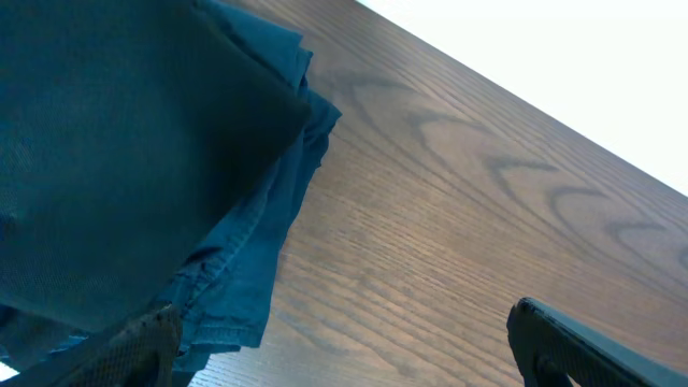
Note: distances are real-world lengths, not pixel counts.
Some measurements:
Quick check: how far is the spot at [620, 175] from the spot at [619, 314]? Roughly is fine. 184 mm
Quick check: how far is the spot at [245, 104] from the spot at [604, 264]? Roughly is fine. 478 mm
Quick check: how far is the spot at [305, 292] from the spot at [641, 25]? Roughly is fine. 384 mm
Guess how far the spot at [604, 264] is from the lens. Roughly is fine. 443 mm
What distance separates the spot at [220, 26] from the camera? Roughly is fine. 220 mm
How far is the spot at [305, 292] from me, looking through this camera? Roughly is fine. 326 mm
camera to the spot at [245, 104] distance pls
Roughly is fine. 208 mm
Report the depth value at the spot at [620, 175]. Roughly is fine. 475 mm
